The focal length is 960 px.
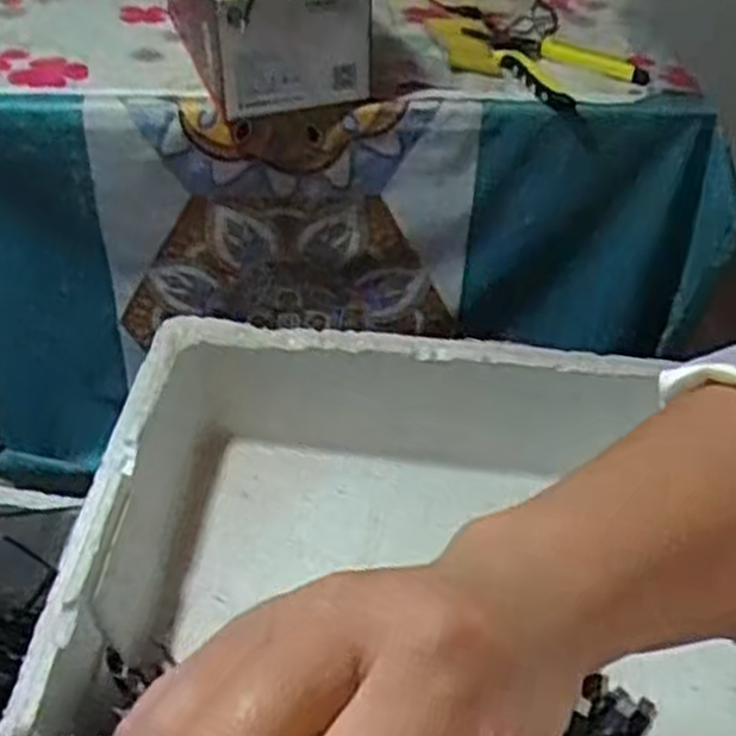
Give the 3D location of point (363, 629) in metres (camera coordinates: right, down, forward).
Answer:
(-0.001, 0.051, 0.190)

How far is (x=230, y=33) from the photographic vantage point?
67.5 cm

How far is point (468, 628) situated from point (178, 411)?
26.44 inches

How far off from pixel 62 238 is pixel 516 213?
1.282ft

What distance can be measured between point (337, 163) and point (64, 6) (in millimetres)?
322

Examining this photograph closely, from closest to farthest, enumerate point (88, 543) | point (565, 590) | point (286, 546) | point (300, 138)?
1. point (565, 590)
2. point (88, 543)
3. point (300, 138)
4. point (286, 546)

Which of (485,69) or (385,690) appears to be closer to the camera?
(385,690)

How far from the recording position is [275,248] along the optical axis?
824 mm

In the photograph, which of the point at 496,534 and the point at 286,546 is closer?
the point at 496,534

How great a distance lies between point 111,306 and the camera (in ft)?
2.80

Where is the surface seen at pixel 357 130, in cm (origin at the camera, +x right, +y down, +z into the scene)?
(-0.8, -18.7, 74.8)

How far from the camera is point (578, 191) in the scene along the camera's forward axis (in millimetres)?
814

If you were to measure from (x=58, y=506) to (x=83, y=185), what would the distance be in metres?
0.27

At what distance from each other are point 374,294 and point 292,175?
0.492 feet

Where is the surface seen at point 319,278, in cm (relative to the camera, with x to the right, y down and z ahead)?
(-4.3, -8.0, 85.2)

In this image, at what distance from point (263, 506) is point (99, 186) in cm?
30.9

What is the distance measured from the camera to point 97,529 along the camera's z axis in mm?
674

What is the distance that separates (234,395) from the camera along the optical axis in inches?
32.48

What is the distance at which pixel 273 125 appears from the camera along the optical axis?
2.397 ft

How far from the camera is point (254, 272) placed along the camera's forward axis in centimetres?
84.1

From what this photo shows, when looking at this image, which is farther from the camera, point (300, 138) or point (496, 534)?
point (300, 138)

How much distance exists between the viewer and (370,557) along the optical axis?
2.790 feet

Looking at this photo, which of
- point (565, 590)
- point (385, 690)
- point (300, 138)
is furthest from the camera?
point (300, 138)
